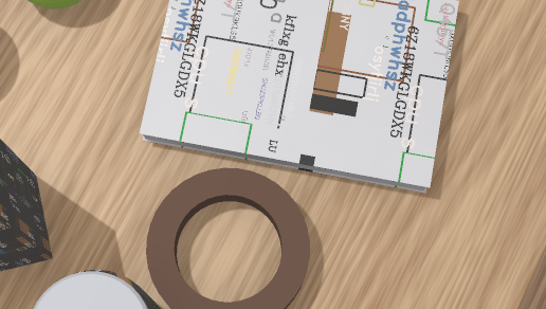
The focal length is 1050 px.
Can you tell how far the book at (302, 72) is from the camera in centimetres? 77.7 cm from the camera.
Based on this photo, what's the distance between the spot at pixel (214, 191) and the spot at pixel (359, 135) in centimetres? It's about 11.3 cm.
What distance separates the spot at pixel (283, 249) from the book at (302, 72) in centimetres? I'd say 13.2 cm.
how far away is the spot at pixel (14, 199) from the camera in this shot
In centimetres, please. Looks like 66.9 cm.
